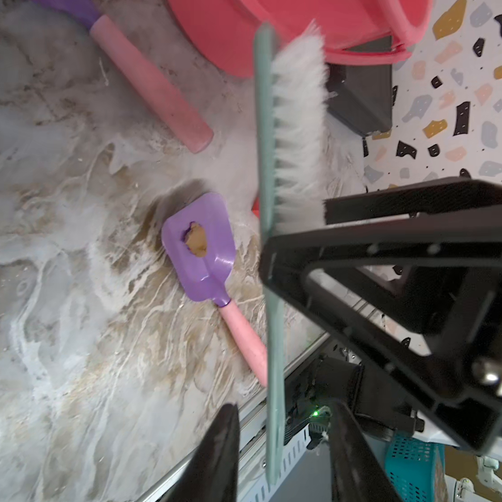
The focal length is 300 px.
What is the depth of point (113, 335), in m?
0.226
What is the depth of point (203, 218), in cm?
27.1
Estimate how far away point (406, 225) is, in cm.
8.1
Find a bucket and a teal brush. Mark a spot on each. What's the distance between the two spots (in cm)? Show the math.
Bucket: at (363, 4), depth ~ 18.7 cm
Teal brush: at (292, 71), depth ~ 10.2 cm
Gap across the image ~ 9.8 cm
Depth gap = 18.7 - 10.2 = 8.5 cm
Straight-line distance = sqrt(gap across the image**2 + depth gap**2) = sqrt(9.8**2 + 8.5**2) = 13.0 cm
